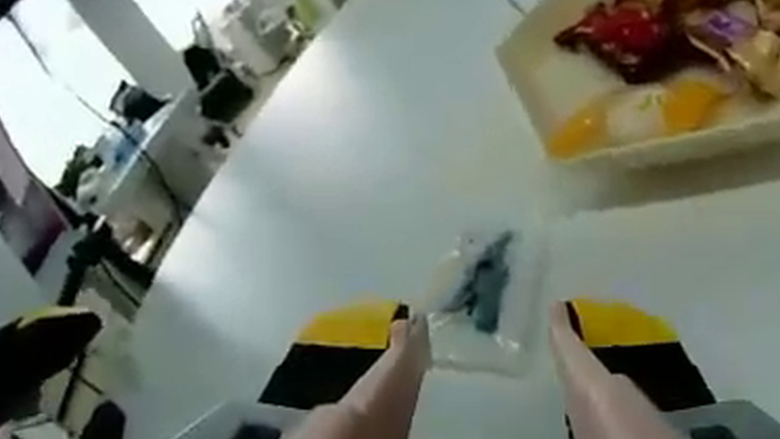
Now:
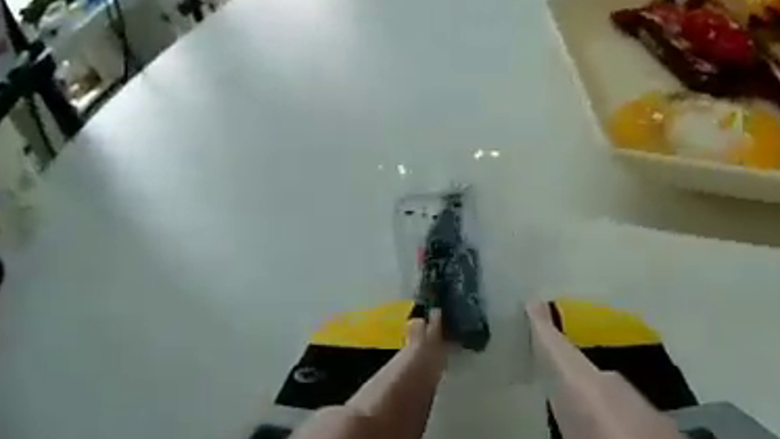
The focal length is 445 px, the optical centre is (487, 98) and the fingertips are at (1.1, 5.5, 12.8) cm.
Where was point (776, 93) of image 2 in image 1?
[700, 56]
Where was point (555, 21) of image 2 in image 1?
[501, 66]
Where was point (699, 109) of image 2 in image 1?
[624, 101]
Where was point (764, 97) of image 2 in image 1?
[692, 63]
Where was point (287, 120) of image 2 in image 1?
[327, 214]
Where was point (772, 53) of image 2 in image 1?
[687, 24]
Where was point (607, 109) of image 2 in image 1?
[553, 127]
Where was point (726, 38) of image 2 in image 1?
[637, 30]
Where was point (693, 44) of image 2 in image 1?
[617, 44]
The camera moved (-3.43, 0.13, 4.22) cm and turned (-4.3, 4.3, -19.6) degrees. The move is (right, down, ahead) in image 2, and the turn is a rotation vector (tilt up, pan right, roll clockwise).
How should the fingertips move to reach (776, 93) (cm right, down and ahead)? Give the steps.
In image 1: (700, 56)
Lens distortion: too large to triangulate
Depth ≈ 16.6 cm
Right of the camera ≈ 12.8 cm
Down from the camera ≈ -0.3 cm
Offset = (right, down, depth) - fingertips = (12.8, -0.3, 16.6) - (1.1, 5.5, 12.8) = (11.7, -5.8, 3.8) cm
Would the fingertips close on that exact spot? no
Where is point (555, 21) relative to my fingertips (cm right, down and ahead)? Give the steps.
In image 1: (501, 66)
Lens distortion: small
Corrected for the turn = (501, 66) rotated by (4.3, -4.3, 19.6) degrees = (484, 34)
Disparity in x = 484 - 555 = -71 px
Pixels from centre = 484 - 487 = -3 px
Depth = (focal length × move right - pixels from centre × move ahead) / disparity = (445 × (-3.43) - (-3) × 4.22) / (-71) = (-1526.35 - (-12.66)) / (-71) = -1513.69 / (-71) = 21.3 cm
Right of the camera = (x - centre x) × depth / focal length = (555 - 487) × 21.3 / 445 = 3.3 cm
Down from the camera = (y - centre y) × depth / focal length = (21 - 98) × 21.3 / 445 = -3.7 cm
Offset = (right, down, depth) - fingertips = (3.3, -3.7, 21.3) - (1.1, 5.5, 12.8) = (2.2, -9.2, 8.5) cm
Would the fingertips close on that exact spot? no
